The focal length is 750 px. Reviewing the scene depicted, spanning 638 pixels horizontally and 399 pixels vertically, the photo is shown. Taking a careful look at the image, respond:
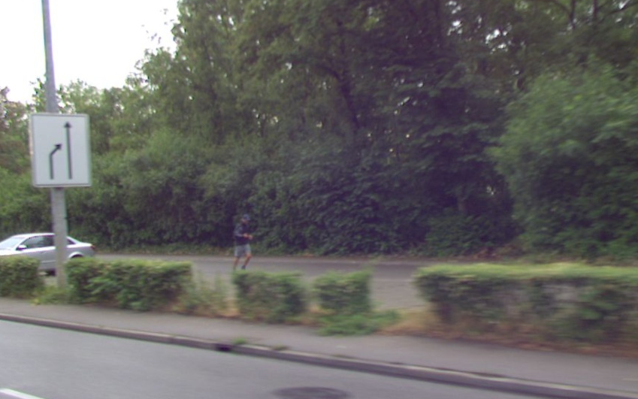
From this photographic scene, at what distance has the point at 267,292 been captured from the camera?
12056 millimetres

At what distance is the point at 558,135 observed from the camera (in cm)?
2100

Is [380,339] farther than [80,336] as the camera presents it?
No

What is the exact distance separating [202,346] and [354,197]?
22.6 m

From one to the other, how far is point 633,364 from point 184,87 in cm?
3978

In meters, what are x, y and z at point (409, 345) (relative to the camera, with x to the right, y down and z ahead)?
(1.15, 1.78, 9.33)

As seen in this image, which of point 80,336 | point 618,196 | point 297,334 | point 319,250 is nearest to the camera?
point 297,334

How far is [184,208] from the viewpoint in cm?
4255

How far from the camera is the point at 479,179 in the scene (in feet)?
96.9

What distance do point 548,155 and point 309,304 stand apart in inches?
462

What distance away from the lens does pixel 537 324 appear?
8.94 m

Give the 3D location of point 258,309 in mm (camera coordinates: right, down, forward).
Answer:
(-961, 1735, 12035)

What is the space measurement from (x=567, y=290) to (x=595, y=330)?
22.2 inches

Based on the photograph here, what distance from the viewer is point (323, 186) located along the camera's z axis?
110ft

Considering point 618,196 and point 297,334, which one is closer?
point 297,334

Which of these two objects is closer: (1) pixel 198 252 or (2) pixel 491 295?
(2) pixel 491 295

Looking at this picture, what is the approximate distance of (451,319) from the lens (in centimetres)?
962

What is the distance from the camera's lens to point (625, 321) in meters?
8.17

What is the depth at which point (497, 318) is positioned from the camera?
9201 mm

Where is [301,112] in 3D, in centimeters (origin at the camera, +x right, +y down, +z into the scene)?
(-93, -470, 4207)

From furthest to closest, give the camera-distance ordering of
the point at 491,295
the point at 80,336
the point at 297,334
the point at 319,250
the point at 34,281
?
1. the point at 319,250
2. the point at 34,281
3. the point at 80,336
4. the point at 297,334
5. the point at 491,295

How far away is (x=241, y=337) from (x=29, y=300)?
9.26 metres

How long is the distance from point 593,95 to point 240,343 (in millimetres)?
14557
